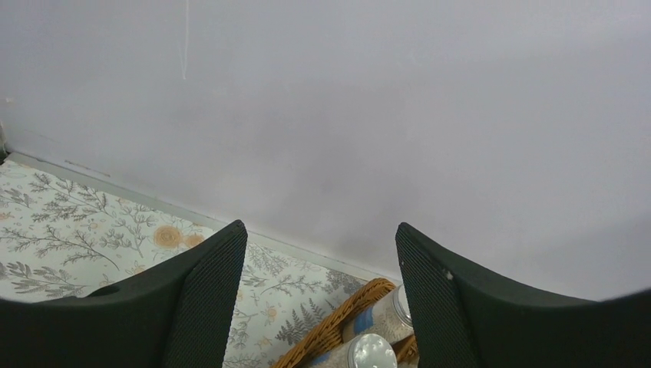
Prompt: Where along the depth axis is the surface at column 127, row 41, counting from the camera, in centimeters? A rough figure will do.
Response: The depth is 36 centimeters.

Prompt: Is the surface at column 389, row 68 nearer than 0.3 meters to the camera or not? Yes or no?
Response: no

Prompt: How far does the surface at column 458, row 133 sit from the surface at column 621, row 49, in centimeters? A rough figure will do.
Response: Best guess: 17 centimeters.

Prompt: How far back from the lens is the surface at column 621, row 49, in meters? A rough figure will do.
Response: 0.33 meters, roughly.

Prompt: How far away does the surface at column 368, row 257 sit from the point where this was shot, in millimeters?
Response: It's roughly 627 millimeters from the lens.

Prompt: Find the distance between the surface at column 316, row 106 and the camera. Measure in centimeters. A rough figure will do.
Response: 40 centimeters, roughly.

